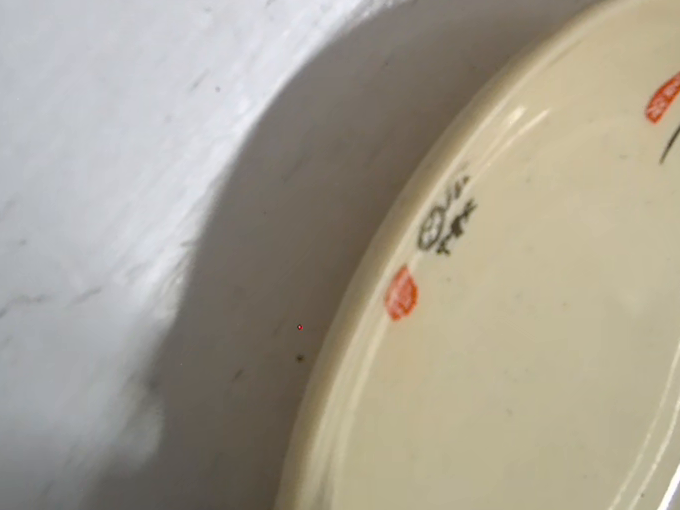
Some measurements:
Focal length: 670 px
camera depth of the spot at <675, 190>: 13.9 cm
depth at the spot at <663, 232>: 14.2 cm
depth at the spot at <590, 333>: 13.8 cm
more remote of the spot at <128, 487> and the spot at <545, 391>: The spot at <545, 391>
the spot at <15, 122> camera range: 6.7 cm
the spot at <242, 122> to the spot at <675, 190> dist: 9.7 cm
